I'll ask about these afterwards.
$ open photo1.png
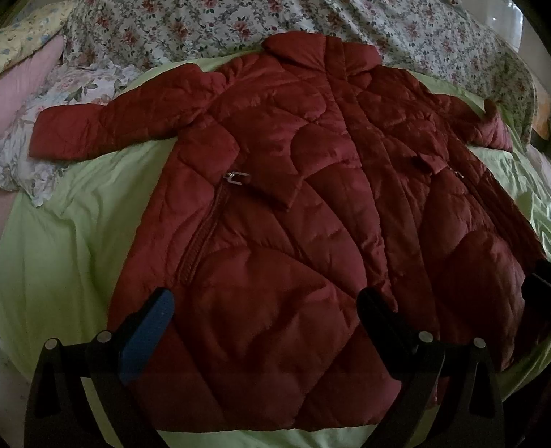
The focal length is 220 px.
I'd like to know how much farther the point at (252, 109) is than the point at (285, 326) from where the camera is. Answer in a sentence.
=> Relative to the point at (285, 326), the point at (252, 109) is further back by 13.3 centimeters.
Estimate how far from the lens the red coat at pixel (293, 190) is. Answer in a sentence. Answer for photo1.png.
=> The red coat at pixel (293, 190) is at a depth of 19.2 centimeters.
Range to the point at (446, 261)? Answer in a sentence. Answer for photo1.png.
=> The range from the camera to the point at (446, 261) is 16.4 centimeters.
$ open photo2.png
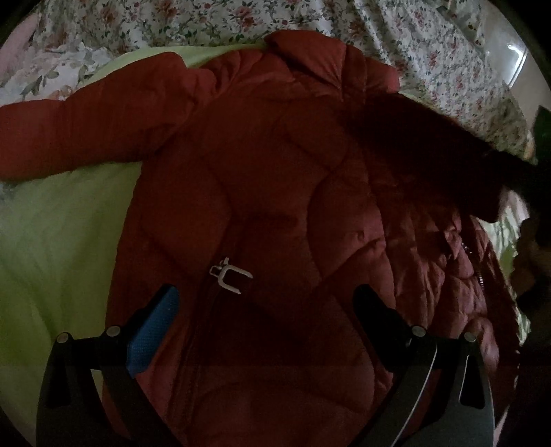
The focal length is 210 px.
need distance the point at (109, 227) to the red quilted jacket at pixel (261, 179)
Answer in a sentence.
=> The direct distance between the point at (109, 227) and the red quilted jacket at pixel (261, 179) works out to 14.9 centimeters.
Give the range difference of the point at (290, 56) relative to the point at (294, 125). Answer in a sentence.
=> How much farther the point at (290, 56) is than the point at (294, 125) from the camera: 4.1 centimeters.
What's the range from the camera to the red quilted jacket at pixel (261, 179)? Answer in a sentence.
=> From the lens, the red quilted jacket at pixel (261, 179) is about 16.9 centimeters away.
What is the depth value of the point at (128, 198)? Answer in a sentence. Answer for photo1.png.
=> Looking through the camera, the point at (128, 198) is about 24.1 centimeters away.
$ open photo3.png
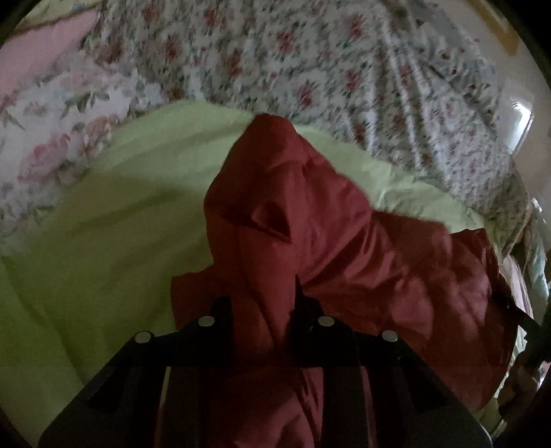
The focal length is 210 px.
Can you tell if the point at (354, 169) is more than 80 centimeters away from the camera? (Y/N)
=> N
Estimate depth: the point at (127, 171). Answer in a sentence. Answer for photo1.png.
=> The distance between the lens and the point at (127, 171) is 26.5 centimeters.
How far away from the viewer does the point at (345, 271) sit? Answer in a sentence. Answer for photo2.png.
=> Seen from the camera, the point at (345, 271) lies at a depth of 15.0 centimeters.
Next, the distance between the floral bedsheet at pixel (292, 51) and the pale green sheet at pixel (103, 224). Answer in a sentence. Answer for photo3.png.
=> Taking depth into account, the floral bedsheet at pixel (292, 51) and the pale green sheet at pixel (103, 224) are 39.6 centimeters apart.
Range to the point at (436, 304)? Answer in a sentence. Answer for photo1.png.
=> In camera coordinates, the point at (436, 304) has a depth of 14.6 centimeters.
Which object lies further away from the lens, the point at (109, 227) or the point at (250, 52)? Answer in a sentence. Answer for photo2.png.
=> Of the point at (109, 227) and the point at (250, 52), the one farther from the camera is the point at (250, 52).
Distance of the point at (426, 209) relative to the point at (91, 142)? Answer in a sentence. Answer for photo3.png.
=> Between the point at (91, 142) and the point at (426, 209), the distance is 68.5 centimeters.
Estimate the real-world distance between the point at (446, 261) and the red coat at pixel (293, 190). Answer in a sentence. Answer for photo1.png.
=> The distance from the point at (446, 261) to the red coat at pixel (293, 190) is 16.3 centimeters.
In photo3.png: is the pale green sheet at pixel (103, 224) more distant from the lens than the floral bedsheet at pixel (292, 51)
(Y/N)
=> N
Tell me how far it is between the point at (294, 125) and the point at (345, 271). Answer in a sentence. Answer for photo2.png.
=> The straight-line distance between the point at (294, 125) and the point at (345, 271) is 14.9 centimeters.
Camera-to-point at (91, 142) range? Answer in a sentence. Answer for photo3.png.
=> Relative to the camera, the point at (91, 142) sits at a depth of 23.8 centimeters.
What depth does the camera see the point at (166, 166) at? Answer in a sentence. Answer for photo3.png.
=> The range from the camera to the point at (166, 166) is 27.0 centimeters.
